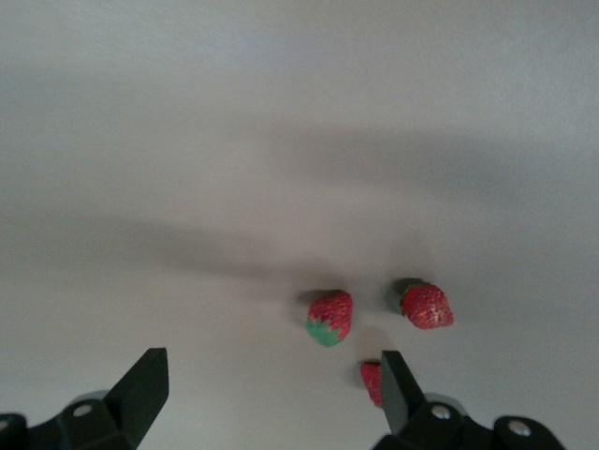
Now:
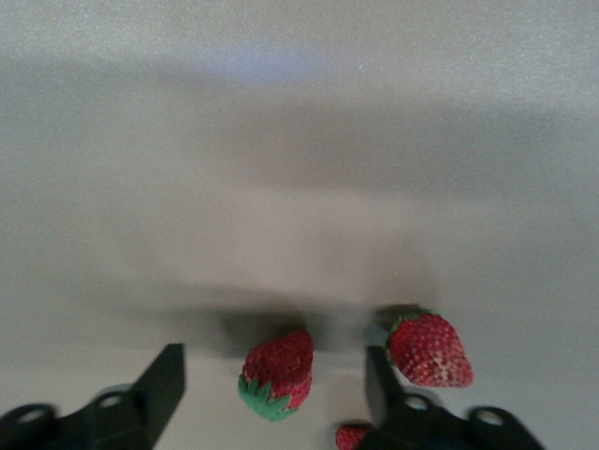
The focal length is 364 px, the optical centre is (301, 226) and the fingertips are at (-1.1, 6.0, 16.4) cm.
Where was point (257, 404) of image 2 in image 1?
[320, 333]
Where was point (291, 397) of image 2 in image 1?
[341, 330]
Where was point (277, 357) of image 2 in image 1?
[332, 307]
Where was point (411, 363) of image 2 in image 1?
[416, 311]
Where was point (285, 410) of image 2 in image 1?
[337, 338]
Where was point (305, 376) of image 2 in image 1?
[349, 319]
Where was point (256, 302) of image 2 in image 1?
[317, 272]
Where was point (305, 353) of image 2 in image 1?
[349, 306]
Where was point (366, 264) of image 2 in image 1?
[390, 249]
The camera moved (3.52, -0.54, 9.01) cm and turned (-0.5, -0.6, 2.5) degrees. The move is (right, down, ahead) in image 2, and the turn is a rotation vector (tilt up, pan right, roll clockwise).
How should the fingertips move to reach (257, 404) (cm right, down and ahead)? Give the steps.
Match in image 1: (320, 333)
Lens distortion: small
With the camera's turn undone = (320, 333) rotated by (0.5, 0.6, -2.5) degrees = (328, 329)
Parallax in y = 329 - 404 = -75 px
Pixels from centre = 329 - 226 = 103 px
Depth = (focal length · move down - pixels from centre · move ahead) / parallax = (364 · (-0.54) - 103 · 9.01) / (-75) = (-196.56 - 928.03) / (-75) = -1124.59 / (-75) = 15.0 cm
Right of the camera = (x - centre x) · depth / focal length = (257 - 301) · 15.0 / 364 = -1.8 cm
Down from the camera = (y - centre y) · depth / focal length = (404 - 226) · 15.0 / 364 = 7.3 cm
Offset = (right, down, depth) - fingertips = (-1.8, 7.3, 15.0) - (-1.1, 6.0, 16.4) = (-0.7, 1.3, -1.4) cm
Between the fingers? maybe
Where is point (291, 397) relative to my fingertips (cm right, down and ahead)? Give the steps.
Match in image 1: (341, 330)
Lens distortion: small
With the camera's turn undone = (341, 330) rotated by (0.5, 0.6, -2.5) degrees = (349, 325)
Parallax in y = 325 - 397 = -72 px
Pixels from centre = 325 - 226 = 99 px
Depth = (focal length · move down - pixels from centre · move ahead) / parallax = (364 · (-0.54) - 99 · 9.01) / (-72) = (-196.56 - 891.99) / (-72) = -1088.55 / (-72) = 15.1 cm
Right of the camera = (x - centre x) · depth / focal length = (291 - 301) · 15.1 / 364 = -0.4 cm
Down from the camera = (y - centre y) · depth / focal length = (397 - 226) · 15.1 / 364 = 7.1 cm
Offset = (right, down, depth) - fingertips = (-0.4, 7.1, 15.1) - (-1.1, 6.0, 16.4) = (0.7, 1.1, -1.3) cm
Between the fingers? maybe
